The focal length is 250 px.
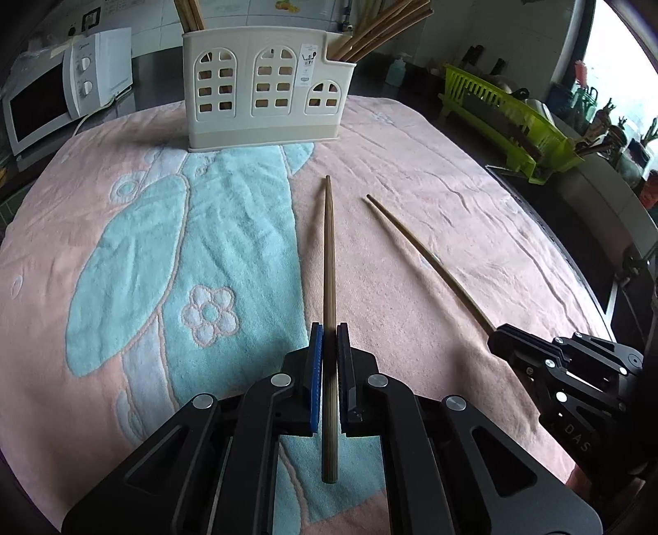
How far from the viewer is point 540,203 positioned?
429 millimetres

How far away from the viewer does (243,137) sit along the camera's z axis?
0.818ft

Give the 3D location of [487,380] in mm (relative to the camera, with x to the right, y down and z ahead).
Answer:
(111, 81, 143)

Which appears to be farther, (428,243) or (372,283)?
(428,243)

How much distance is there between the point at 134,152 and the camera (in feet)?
0.746

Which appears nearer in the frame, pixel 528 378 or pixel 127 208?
pixel 528 378

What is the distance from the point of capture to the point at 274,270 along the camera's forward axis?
0.166 metres

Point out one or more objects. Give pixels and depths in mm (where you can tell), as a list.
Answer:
- cream utensil holder [263,87]: 210 mm
- white microwave [54,95]
- wooden chopstick [329,255]: 167 mm
- green dish rack [506,119]: 454 mm

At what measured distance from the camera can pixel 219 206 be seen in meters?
0.192

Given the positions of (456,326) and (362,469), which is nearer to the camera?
(362,469)

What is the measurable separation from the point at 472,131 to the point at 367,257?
680 mm

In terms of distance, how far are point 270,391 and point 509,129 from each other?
0.724 meters

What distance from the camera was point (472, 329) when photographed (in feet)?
0.544

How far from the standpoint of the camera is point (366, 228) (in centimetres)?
20.7

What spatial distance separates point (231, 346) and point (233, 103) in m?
0.237

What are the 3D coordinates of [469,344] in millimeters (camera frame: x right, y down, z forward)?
(100, 57, 158)

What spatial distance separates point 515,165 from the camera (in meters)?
0.501

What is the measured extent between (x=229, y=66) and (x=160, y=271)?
0.204m
